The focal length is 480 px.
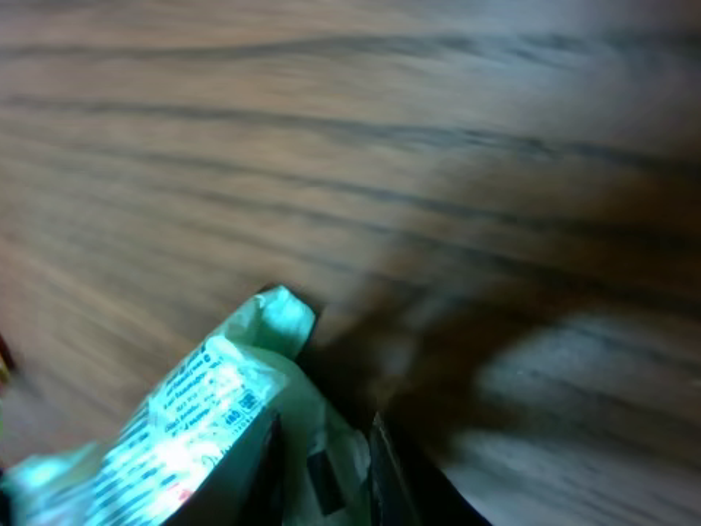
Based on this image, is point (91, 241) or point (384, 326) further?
point (91, 241)

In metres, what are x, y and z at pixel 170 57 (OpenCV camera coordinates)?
(-0.030, -0.034, 0.076)

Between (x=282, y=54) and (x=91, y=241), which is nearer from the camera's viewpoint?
(x=282, y=54)

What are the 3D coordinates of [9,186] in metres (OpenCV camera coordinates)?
(-0.095, -0.021, 0.127)

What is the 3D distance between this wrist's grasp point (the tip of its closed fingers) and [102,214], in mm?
73

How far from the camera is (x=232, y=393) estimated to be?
91 mm

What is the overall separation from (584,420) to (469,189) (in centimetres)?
4.1

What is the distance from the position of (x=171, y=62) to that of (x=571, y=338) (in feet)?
0.246

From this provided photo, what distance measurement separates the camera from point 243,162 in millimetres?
80

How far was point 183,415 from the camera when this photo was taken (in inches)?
3.78

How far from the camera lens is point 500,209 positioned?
0.207 feet

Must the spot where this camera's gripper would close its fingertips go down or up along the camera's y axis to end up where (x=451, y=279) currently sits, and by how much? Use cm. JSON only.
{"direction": "up", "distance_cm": 3.2}

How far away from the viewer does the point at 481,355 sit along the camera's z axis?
7.8cm

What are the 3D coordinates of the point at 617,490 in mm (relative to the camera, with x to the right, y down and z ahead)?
(43, 37, 79)

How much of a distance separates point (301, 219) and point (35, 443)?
314 mm

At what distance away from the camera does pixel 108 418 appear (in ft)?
0.626

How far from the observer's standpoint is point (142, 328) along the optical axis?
13.2cm

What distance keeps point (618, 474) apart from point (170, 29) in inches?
3.94

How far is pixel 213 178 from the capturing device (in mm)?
86

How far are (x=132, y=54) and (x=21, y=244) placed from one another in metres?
0.097

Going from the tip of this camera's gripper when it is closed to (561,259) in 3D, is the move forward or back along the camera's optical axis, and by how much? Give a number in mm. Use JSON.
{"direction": "back", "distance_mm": 32}

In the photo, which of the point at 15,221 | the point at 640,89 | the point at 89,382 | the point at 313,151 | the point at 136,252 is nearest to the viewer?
the point at 640,89

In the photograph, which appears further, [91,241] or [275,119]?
[91,241]

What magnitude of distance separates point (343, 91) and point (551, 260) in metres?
0.036

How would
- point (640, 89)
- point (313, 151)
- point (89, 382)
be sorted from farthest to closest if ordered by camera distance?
point (89, 382) → point (313, 151) → point (640, 89)

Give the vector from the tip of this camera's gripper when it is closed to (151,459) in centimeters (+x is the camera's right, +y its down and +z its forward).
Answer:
(-3.7, 0.8, 0.4)

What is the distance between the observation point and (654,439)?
0.071 meters
